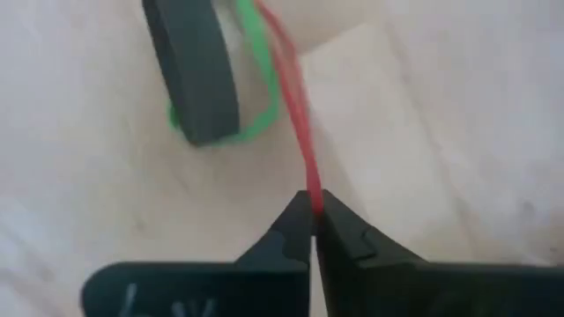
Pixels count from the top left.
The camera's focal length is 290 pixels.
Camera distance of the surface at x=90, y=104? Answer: ~113 millimeters
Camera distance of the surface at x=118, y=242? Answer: ~127 millimeters
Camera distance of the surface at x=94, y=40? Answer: ~108 millimeters
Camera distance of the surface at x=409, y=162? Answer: ~140 millimeters
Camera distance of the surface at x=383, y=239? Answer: ~69 millimeters
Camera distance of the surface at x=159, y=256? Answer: ~131 millimeters
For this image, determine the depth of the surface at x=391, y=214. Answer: ~145 millimeters
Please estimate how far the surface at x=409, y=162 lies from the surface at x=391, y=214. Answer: ~28 millimeters
